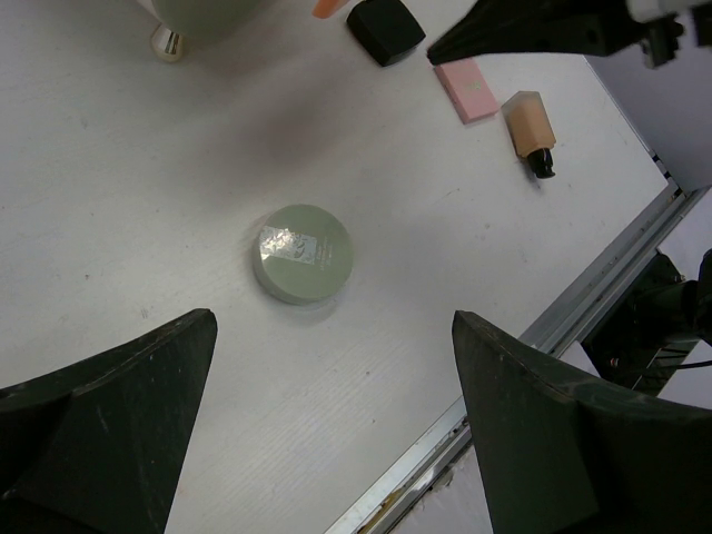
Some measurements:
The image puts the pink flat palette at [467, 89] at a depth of 47.9cm.
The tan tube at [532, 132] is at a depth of 47.6cm.
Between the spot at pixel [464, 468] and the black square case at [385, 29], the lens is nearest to the spot at pixel [464, 468].
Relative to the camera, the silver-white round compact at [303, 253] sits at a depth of 33.3cm.
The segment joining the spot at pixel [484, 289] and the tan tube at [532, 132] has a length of 19.0cm.
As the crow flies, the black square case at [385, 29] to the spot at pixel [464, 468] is 42.3cm.
